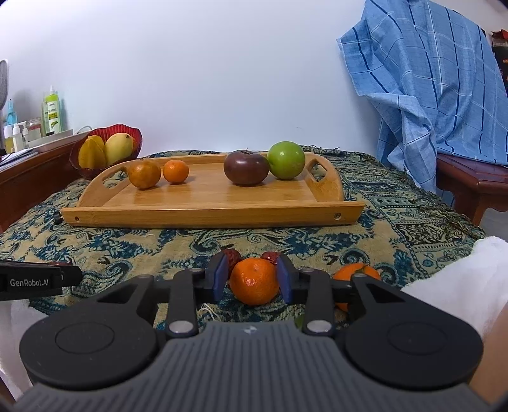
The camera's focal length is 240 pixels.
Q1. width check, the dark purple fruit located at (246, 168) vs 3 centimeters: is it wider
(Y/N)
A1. Y

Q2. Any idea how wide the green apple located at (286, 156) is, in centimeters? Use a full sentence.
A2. A grasp on the green apple located at (286, 156) requires a jaw opening of about 5.4 centimeters.

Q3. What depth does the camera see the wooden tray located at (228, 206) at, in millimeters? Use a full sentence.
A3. The distance between the lens and the wooden tray located at (228, 206) is 239 millimeters.

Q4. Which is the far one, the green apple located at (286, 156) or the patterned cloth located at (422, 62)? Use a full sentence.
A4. Comparing the patterned cloth located at (422, 62) and the green apple located at (286, 156), the more distant object is the patterned cloth.

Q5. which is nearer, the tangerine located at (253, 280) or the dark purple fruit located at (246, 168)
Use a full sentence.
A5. Weighing the tangerine located at (253, 280) against the dark purple fruit located at (246, 168) for camera distance, the nearer is the tangerine.

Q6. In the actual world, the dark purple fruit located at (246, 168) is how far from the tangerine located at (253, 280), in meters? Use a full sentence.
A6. The estimated distance from the tangerine located at (253, 280) to the dark purple fruit located at (246, 168) is 0.197 meters.

